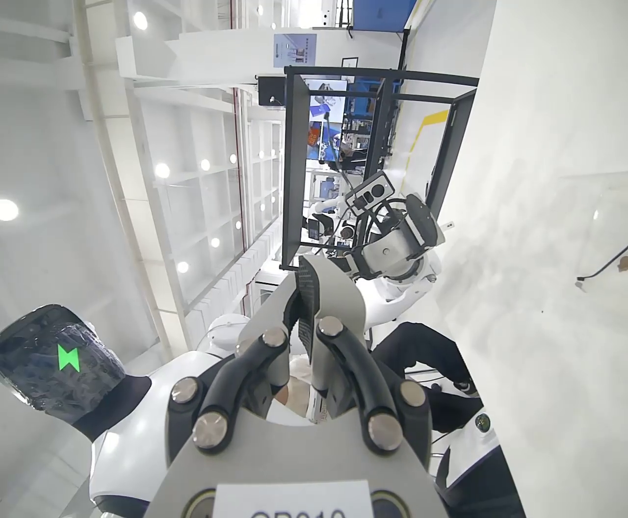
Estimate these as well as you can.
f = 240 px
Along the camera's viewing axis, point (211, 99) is 3.66 m out.
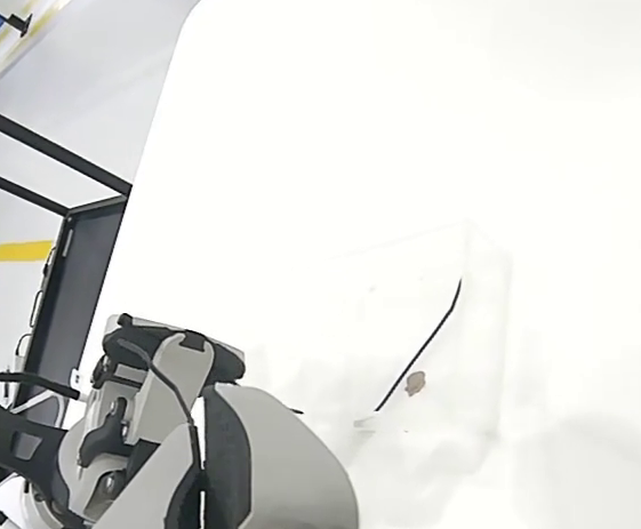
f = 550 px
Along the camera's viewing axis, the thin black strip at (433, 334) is 0.32 m out.
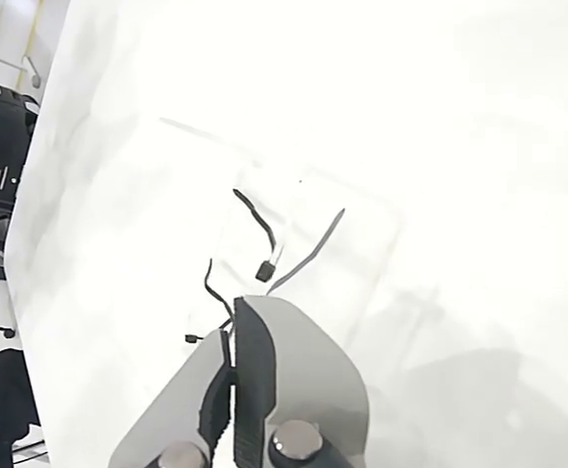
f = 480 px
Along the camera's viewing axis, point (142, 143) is 0.29 m out.
